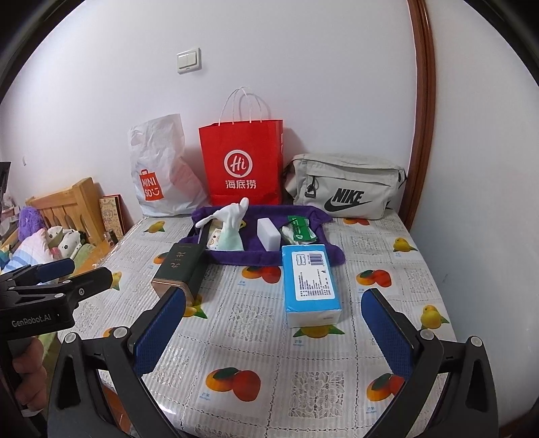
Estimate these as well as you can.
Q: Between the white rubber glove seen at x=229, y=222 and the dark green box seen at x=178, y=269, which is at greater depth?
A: Farther: the white rubber glove
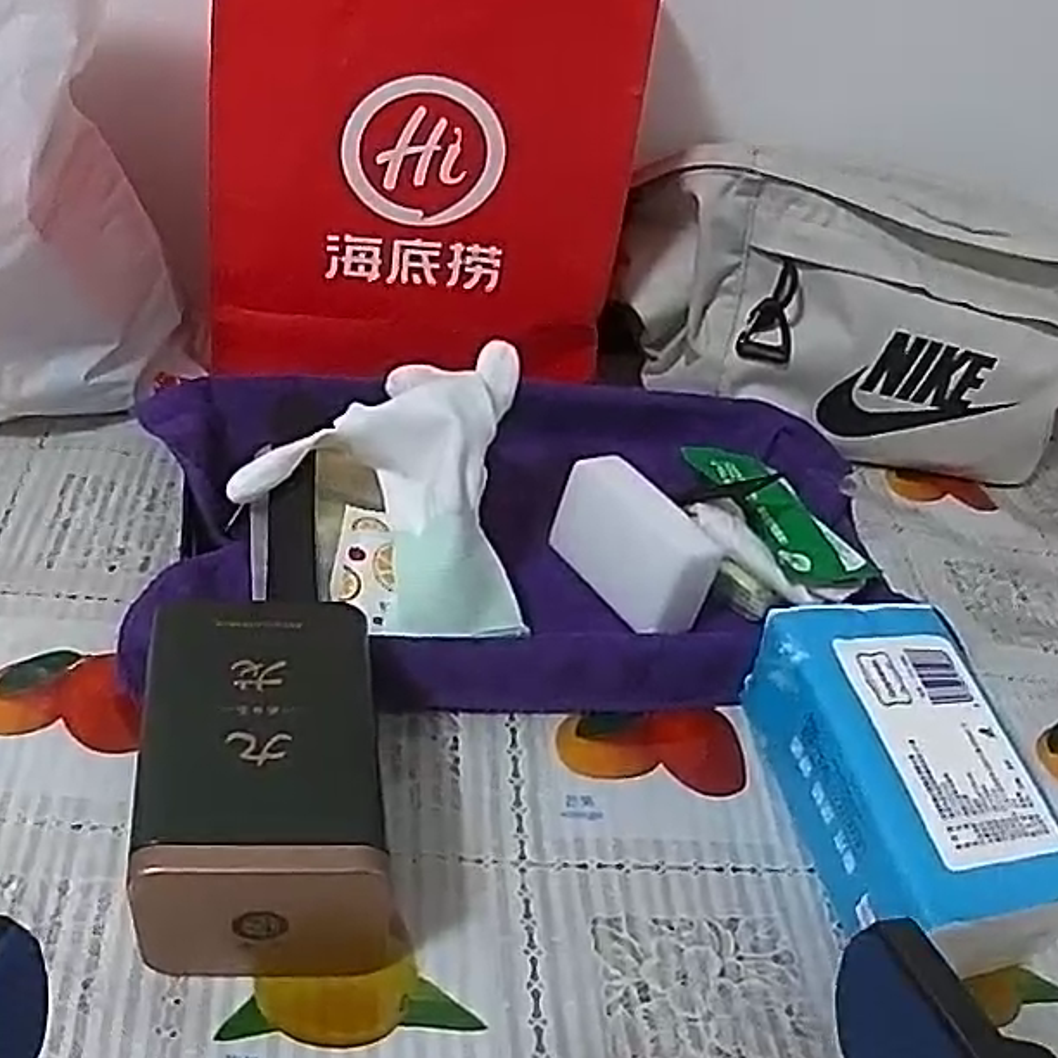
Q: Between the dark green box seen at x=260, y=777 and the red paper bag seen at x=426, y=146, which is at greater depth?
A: Farther: the red paper bag
